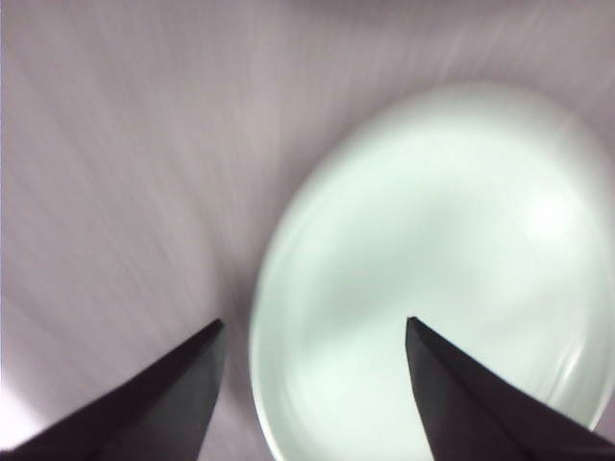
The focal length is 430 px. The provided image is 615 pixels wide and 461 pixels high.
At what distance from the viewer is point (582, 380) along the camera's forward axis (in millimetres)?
239

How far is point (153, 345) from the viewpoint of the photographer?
0.622 feet

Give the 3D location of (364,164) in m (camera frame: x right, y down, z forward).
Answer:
(0.023, -0.030, 0.204)

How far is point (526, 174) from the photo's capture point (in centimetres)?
21.8

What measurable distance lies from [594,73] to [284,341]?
21.7cm

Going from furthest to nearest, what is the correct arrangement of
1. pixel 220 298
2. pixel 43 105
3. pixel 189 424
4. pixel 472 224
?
pixel 472 224 → pixel 220 298 → pixel 43 105 → pixel 189 424

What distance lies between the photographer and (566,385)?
24.3 cm

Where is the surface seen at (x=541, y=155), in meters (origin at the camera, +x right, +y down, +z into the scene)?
(0.108, -0.036, 0.210)

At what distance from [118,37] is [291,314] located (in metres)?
0.136

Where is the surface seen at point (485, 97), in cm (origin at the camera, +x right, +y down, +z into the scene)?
(8.5, -6.6, 21.9)

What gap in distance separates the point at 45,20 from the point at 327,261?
14.7cm

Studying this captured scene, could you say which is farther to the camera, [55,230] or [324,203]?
[324,203]

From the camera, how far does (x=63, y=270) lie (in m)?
0.176

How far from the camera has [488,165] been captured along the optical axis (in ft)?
0.701

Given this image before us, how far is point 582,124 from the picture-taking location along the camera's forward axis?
23.8cm

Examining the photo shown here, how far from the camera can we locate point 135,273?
18.4 centimetres

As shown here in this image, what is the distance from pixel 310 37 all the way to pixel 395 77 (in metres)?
0.043

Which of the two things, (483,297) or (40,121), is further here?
(483,297)

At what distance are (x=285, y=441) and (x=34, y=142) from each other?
0.171 metres

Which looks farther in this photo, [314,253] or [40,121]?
[314,253]

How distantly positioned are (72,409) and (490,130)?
223 mm

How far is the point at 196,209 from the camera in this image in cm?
18.7

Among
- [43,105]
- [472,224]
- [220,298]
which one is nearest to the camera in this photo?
[43,105]
